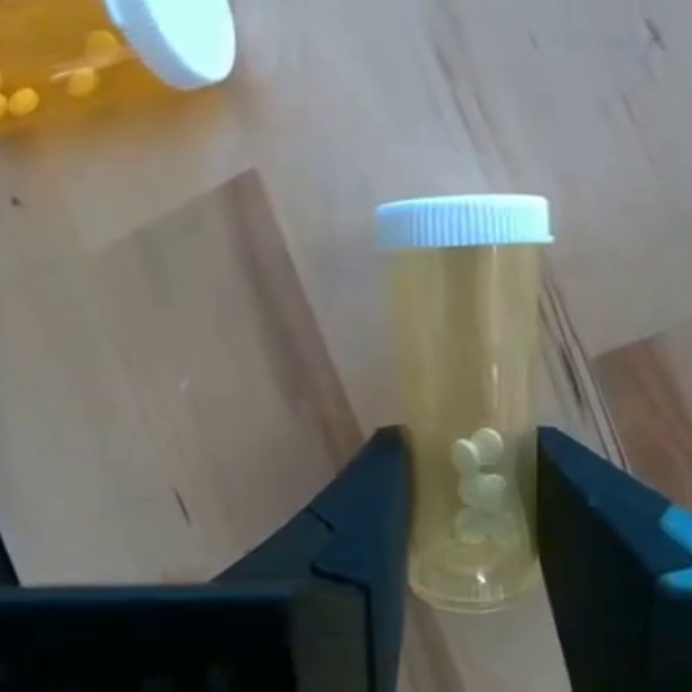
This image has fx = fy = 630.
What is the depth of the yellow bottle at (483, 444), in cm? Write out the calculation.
Real size ≈ 6.3 cm
Edges: (461, 196), (498, 607)
Apparent size = sqrt((498 - 461)^2 + (607 - 196)^2) = 413 px
Distance = focal length * real size / apparent size = 630 * 6.3 / 413 = 9.6 cm
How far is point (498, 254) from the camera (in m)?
0.092
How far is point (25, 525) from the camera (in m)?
0.127
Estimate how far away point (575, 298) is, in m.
0.099
